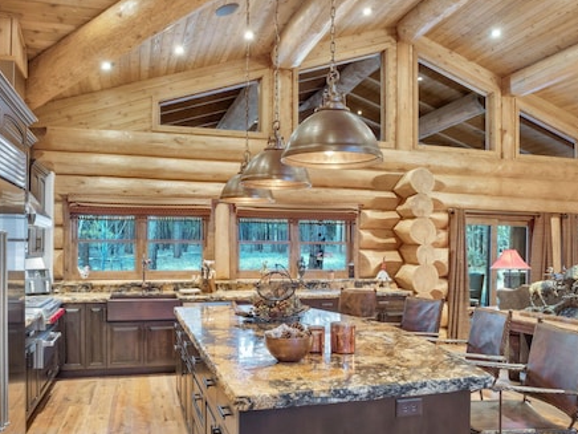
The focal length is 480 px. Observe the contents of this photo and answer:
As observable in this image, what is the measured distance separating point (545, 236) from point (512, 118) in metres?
2.00

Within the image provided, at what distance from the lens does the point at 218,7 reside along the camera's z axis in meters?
4.97

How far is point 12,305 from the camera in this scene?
275cm

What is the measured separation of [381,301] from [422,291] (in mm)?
700

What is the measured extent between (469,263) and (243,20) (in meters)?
5.00

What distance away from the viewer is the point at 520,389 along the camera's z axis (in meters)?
2.18

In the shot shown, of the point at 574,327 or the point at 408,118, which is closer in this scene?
the point at 574,327

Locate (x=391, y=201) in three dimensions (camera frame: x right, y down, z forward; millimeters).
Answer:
(1500, -216, 7165)

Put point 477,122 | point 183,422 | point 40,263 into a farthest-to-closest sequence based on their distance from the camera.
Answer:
point 477,122 > point 40,263 > point 183,422

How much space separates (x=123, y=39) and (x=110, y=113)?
1.95 m

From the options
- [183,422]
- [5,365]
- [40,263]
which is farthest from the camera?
[40,263]

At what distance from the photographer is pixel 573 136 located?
336 inches

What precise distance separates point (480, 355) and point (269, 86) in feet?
16.6

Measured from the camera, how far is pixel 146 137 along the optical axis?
19.9 feet

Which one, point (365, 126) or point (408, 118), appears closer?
point (365, 126)

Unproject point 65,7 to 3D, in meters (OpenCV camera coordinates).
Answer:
(-1.90, -1.77, 4.17)

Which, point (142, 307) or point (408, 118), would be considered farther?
point (408, 118)

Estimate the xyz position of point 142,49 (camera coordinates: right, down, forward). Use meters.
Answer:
(-1.62, -1.83, 5.41)

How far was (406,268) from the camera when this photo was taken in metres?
6.81

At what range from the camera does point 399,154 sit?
7.24 m

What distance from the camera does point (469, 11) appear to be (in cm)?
702

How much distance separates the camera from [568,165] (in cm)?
825

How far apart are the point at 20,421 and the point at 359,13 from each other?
236 inches
